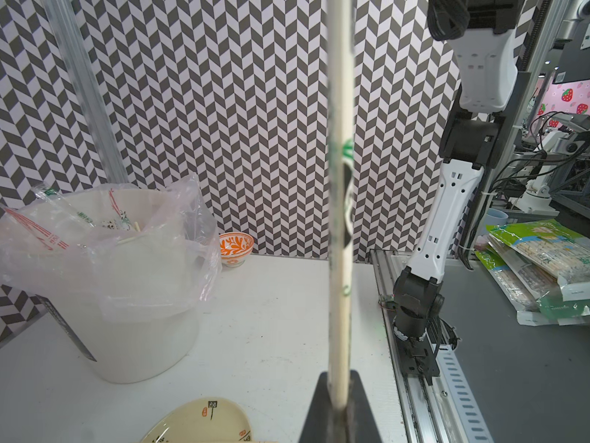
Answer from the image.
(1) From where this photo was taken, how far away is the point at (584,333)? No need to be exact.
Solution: 44 cm.
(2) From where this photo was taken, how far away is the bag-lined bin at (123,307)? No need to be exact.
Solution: 31 cm.
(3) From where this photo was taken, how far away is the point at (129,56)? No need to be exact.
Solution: 61 cm.
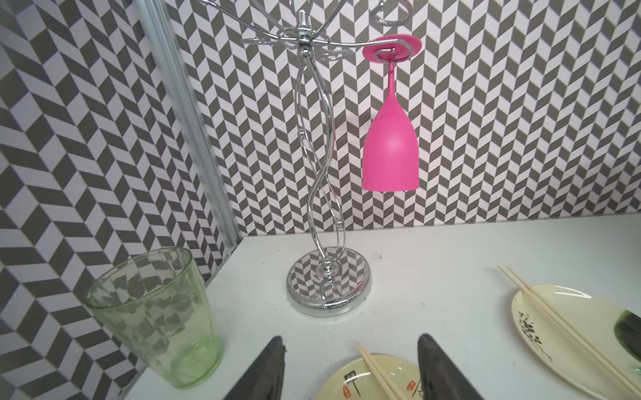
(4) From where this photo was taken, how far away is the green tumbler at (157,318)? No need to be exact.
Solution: 20 cm.
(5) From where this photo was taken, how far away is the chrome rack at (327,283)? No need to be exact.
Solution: 37 cm.
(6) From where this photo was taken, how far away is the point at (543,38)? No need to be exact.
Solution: 38 cm.
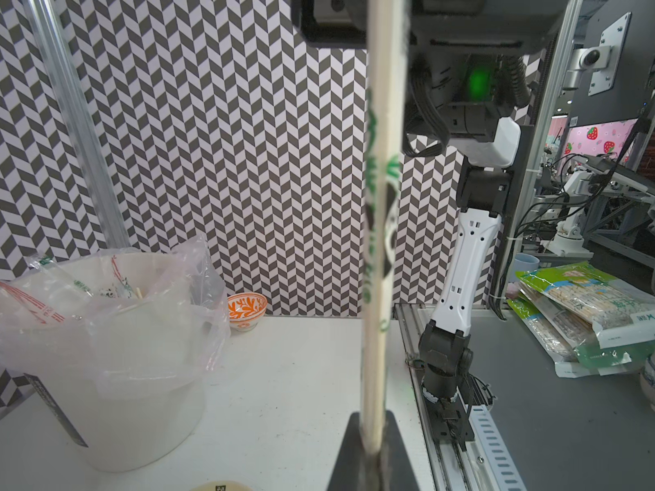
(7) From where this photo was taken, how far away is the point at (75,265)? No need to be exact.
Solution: 43 cm.
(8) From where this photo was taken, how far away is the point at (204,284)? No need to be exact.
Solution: 41 cm.
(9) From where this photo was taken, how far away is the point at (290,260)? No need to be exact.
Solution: 73 cm.
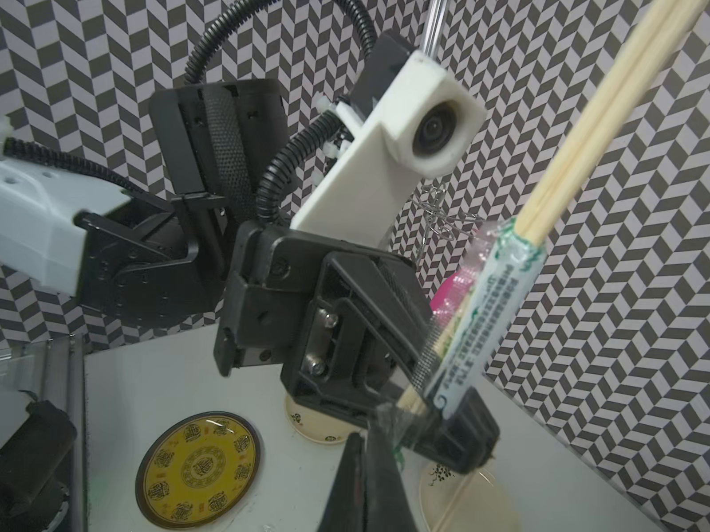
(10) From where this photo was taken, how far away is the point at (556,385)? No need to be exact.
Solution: 59 cm.
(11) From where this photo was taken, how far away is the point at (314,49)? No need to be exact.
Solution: 60 cm.
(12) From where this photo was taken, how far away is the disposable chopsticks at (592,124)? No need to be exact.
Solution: 8 cm.
